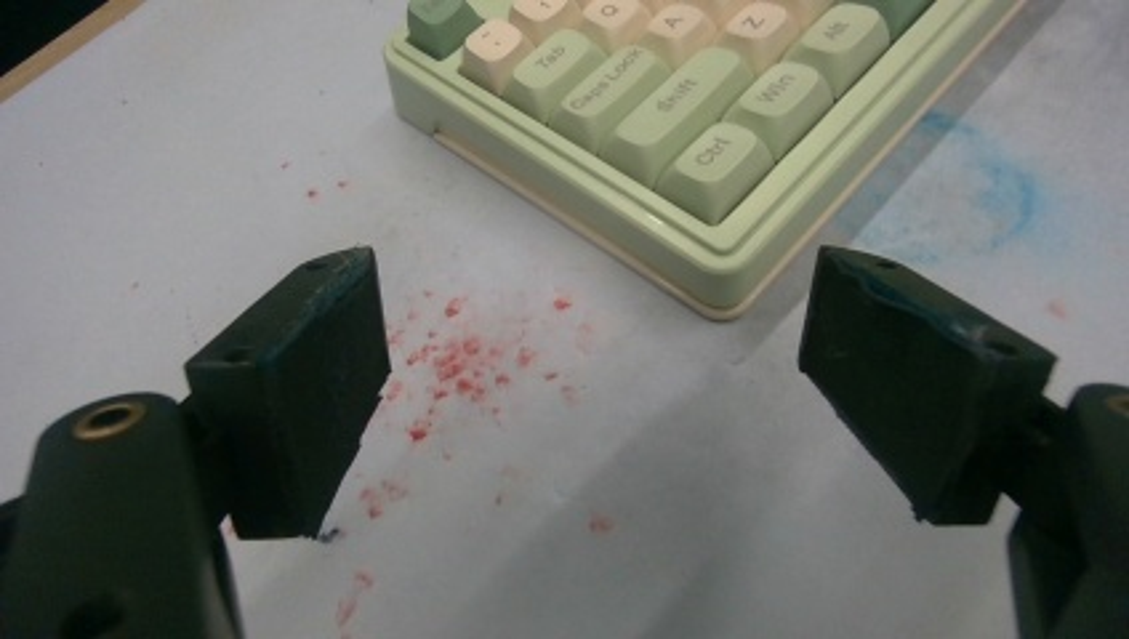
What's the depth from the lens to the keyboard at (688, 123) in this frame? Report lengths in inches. 5.4in.
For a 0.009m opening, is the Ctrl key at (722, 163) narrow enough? No.
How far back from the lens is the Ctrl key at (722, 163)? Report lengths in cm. 12.9cm.
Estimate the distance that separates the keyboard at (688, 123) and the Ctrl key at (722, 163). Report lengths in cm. 1.6cm.
